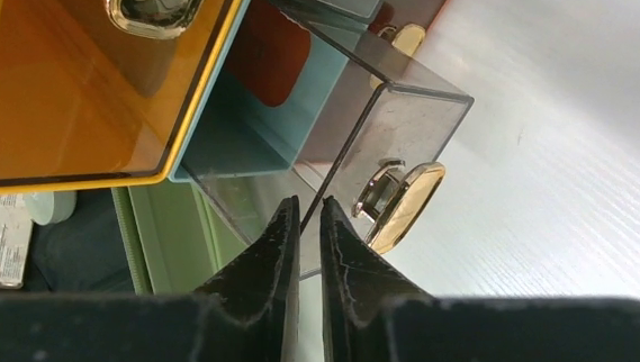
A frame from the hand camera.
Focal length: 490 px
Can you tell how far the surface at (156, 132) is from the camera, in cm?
~17.0 cm.
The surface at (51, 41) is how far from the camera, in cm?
~12.6 cm.
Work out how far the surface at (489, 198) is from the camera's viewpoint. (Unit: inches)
~10.5 in.
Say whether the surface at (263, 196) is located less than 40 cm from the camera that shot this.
Yes.
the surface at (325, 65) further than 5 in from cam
Yes.
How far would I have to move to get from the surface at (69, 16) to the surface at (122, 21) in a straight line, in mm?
~17 mm.
